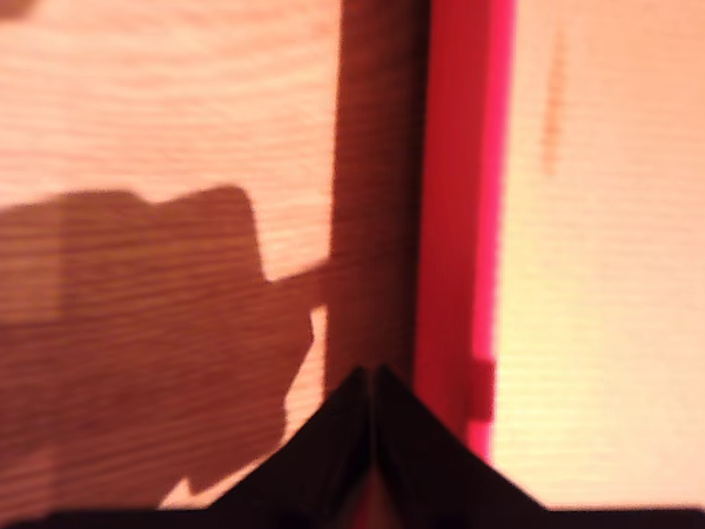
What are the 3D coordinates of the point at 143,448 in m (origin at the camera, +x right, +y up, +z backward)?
(-0.045, -0.040, -0.137)

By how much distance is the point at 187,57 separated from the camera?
13.7 cm

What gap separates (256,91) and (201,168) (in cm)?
2.3

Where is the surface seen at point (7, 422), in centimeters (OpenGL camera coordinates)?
(-6.6, -3.0, -12.1)

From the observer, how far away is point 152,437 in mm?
138

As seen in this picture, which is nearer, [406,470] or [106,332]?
[406,470]

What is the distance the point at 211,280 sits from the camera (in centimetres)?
14.3

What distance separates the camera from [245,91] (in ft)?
0.476

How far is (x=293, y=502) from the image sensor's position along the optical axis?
0.081 m

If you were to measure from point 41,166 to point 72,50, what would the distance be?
24 mm

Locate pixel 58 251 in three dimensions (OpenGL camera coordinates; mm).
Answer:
(-58, 3, -125)

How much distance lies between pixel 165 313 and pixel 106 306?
0.49 inches

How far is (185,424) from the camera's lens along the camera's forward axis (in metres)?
0.142

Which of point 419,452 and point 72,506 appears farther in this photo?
point 72,506

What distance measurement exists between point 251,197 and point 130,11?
0.153 ft

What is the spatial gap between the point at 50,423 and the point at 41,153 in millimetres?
54

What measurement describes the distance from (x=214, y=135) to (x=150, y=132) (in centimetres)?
1.4

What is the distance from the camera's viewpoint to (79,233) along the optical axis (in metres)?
0.127

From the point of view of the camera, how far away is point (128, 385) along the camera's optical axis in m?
0.134

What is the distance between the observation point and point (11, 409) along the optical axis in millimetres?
122

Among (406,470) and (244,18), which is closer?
(406,470)
